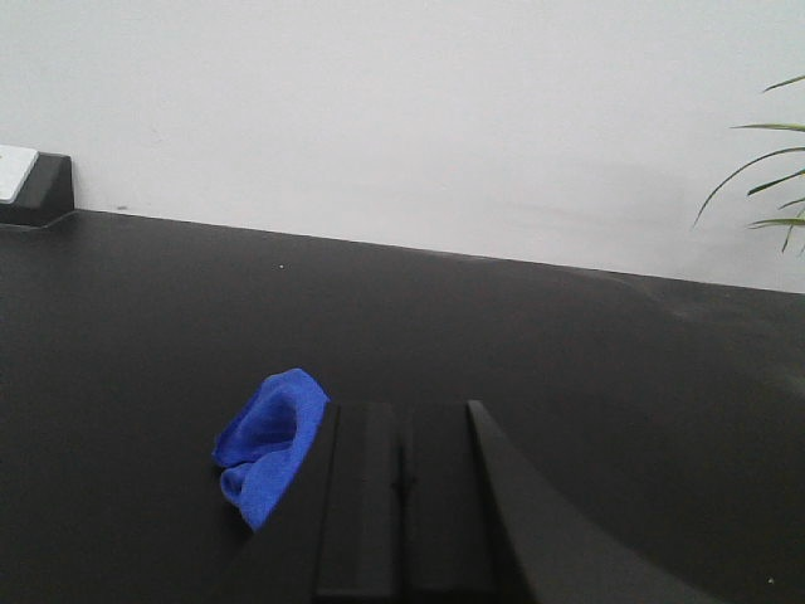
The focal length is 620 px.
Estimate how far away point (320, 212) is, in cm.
83.5
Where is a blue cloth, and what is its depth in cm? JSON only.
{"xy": [278, 414], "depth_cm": 37.9}
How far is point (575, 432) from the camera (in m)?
0.486
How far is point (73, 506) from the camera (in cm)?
34.6
